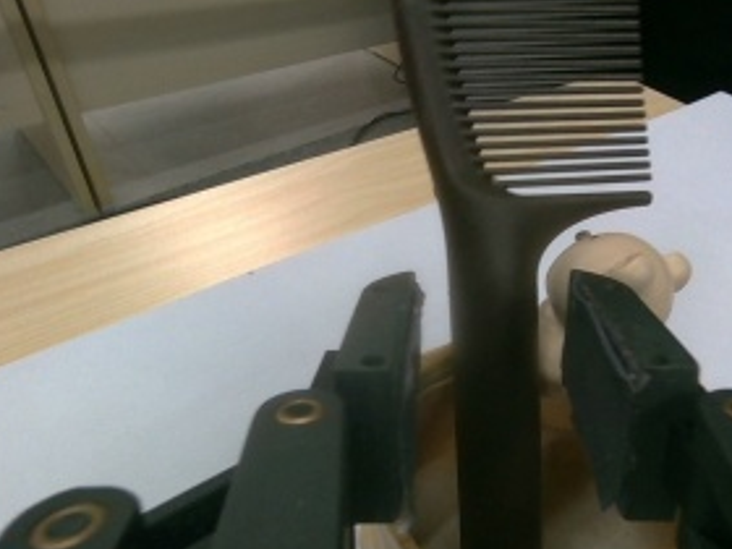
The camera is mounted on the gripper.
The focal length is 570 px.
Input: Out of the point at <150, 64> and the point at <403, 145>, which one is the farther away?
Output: point at <150, 64>
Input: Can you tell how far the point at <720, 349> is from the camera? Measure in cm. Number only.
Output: 22.3
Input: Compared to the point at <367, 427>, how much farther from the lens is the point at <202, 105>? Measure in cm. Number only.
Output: 175.8
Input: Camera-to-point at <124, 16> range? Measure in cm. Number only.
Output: 121.8
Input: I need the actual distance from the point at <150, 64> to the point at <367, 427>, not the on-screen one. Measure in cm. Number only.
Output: 139.3
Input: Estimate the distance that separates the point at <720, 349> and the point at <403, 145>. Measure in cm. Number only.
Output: 23.8
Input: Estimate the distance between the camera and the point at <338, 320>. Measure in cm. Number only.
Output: 23.5
